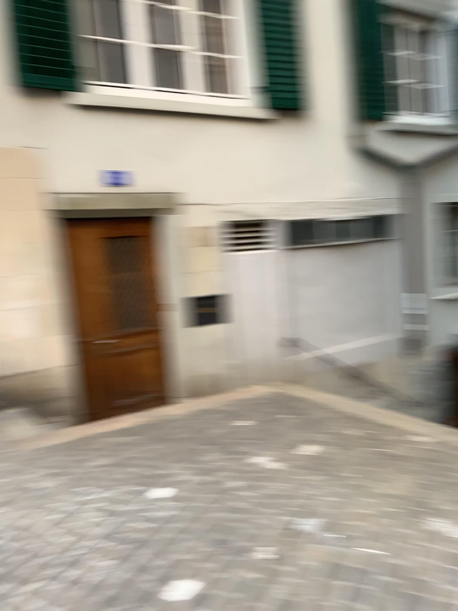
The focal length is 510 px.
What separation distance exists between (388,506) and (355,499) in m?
0.16

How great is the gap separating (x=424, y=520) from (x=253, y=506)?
802 mm

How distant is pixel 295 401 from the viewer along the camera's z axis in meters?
4.46

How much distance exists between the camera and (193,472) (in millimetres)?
2975

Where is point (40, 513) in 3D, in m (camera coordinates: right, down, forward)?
(-0.96, 1.09, 2.60)

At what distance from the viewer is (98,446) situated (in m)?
3.52

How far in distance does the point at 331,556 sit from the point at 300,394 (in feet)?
8.70

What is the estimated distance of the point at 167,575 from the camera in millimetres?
2062

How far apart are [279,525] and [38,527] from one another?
1.16 metres

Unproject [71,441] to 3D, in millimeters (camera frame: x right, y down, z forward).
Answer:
(-1123, 1025, 3662)

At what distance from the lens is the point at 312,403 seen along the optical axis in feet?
14.2

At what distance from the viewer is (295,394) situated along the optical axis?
15.6ft

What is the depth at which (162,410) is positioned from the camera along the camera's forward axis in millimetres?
4359

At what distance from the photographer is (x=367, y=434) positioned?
3471mm

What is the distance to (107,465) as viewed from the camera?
316cm

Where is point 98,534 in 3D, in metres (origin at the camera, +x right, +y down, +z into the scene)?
(-0.61, 1.10, 2.37)
